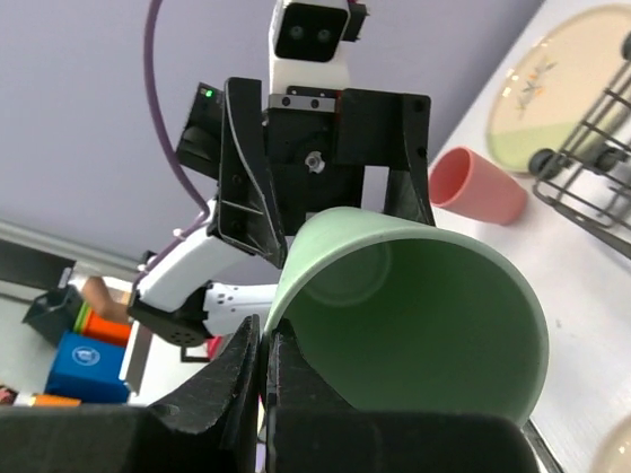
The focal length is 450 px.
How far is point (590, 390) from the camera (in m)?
0.417
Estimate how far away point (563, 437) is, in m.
0.427
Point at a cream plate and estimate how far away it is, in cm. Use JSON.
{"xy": [558, 81], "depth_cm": 55.6}
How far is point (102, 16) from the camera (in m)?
0.627
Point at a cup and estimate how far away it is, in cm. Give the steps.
Pixel: (467, 186)
Endpoints: (468, 217), (487, 160)
Span in the image = √((487 - 468)² + (217 - 160)²) = 60 px
Actual span ≈ 7.1 cm
Distance = focal length × actual span / span in the image = 450 × 7.1 / 60 = 53.2 cm
